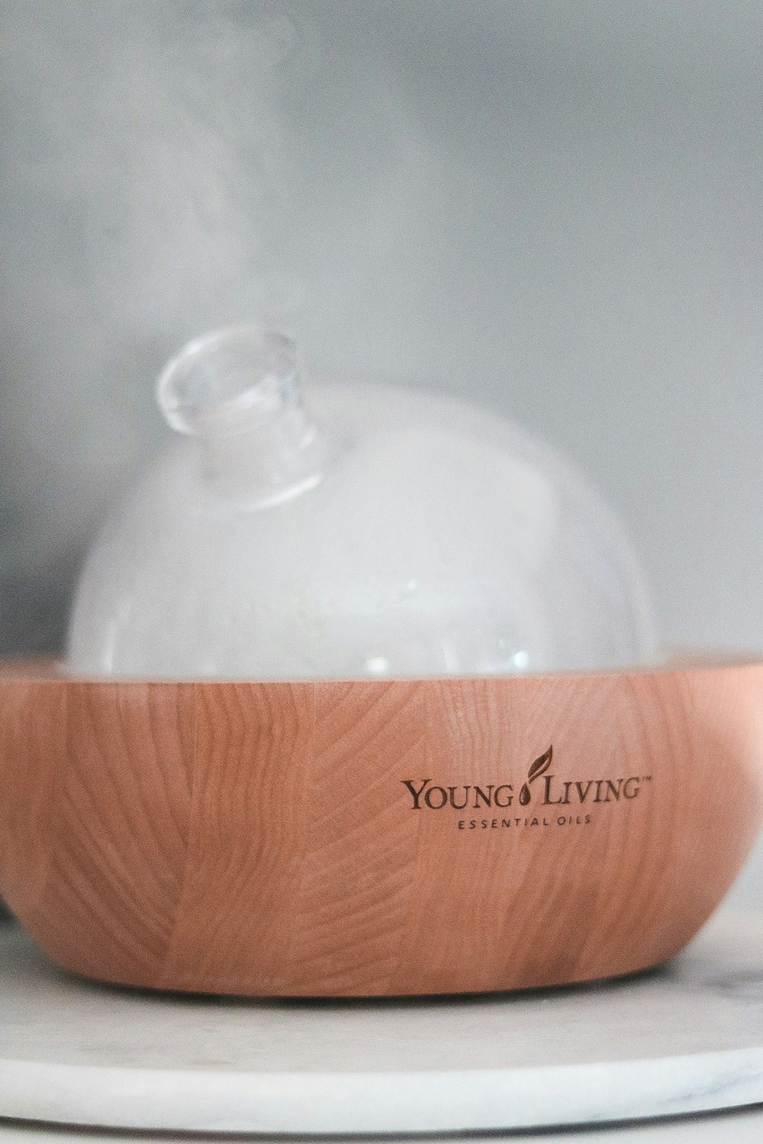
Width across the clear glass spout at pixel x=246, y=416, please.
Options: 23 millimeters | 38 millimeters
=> 23 millimeters
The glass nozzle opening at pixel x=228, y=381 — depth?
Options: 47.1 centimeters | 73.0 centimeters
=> 47.1 centimeters
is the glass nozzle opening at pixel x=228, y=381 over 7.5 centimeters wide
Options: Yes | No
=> No
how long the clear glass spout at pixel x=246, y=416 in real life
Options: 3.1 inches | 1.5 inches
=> 1.5 inches
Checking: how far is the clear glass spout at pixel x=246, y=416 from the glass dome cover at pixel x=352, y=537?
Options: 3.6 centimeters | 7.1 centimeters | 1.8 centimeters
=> 3.6 centimeters
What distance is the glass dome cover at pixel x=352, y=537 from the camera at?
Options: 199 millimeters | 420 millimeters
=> 420 millimeters
